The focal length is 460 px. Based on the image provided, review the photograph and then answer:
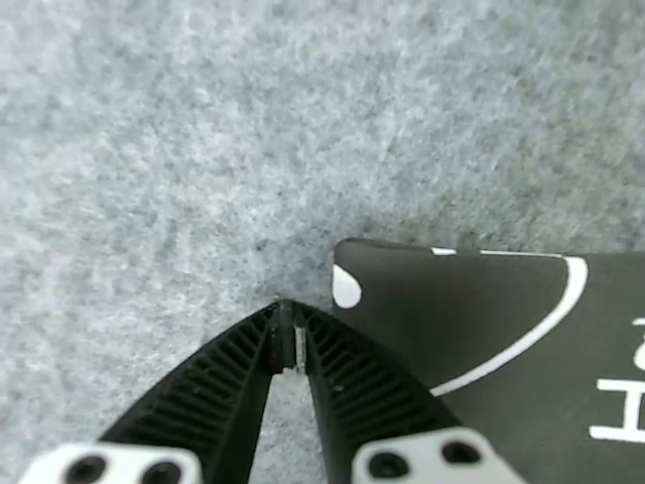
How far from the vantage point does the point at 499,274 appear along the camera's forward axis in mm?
110

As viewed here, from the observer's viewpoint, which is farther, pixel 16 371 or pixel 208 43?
pixel 16 371

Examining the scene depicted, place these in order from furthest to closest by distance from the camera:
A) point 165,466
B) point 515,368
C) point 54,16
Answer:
point 515,368 → point 54,16 → point 165,466

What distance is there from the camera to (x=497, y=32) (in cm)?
9.9

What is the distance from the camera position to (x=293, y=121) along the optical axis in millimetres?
104

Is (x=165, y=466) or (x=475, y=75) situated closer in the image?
(x=165, y=466)

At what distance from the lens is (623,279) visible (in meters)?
0.109

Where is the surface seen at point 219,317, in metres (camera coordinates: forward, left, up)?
(0.118, 0.023, -0.020)

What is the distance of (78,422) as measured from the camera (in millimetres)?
126

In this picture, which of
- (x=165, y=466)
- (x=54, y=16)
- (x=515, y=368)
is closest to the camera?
(x=165, y=466)

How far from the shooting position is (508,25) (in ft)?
0.322

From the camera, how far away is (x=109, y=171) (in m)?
0.105

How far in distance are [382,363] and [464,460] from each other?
0.026 m

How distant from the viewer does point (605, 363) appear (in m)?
0.114

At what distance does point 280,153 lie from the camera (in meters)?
0.106

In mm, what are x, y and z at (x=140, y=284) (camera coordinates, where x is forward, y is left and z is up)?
(114, 42, -12)

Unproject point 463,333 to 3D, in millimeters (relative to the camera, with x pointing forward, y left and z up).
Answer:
(114, -38, -24)

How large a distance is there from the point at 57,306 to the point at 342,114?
84 millimetres

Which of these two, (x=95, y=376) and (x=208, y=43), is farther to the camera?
(x=95, y=376)

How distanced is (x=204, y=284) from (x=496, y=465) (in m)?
0.074

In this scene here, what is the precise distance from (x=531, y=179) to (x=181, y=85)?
0.083m

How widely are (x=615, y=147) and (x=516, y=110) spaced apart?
2.6 centimetres
